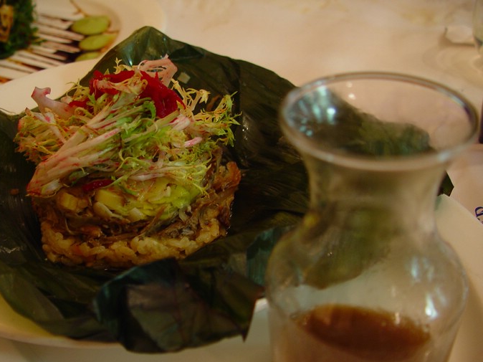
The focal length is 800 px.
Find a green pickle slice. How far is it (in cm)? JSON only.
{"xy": [91, 25], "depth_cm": 65.2}
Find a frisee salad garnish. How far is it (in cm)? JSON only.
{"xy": [123, 130], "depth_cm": 35.9}
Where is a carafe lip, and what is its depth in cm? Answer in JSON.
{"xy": [383, 160], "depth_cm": 24.4}
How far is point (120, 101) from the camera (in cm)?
36.4
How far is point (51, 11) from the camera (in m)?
0.70
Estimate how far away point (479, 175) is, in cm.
42.8
